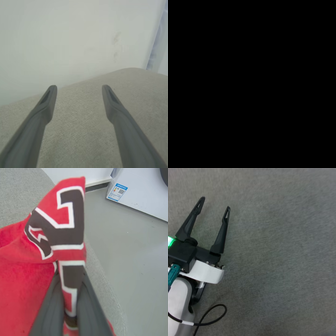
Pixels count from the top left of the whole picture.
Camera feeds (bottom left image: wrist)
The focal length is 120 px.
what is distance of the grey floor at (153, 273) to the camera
approximately 25.0 inches
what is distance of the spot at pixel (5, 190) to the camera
approximately 8.1 inches
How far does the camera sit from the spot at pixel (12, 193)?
approximately 8.2 inches
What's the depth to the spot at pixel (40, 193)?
approximately 9.0 inches
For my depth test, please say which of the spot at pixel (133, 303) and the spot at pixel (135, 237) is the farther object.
the spot at pixel (135, 237)
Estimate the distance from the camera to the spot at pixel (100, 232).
approximately 25.2 inches
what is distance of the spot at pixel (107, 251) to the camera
approximately 24.0 inches
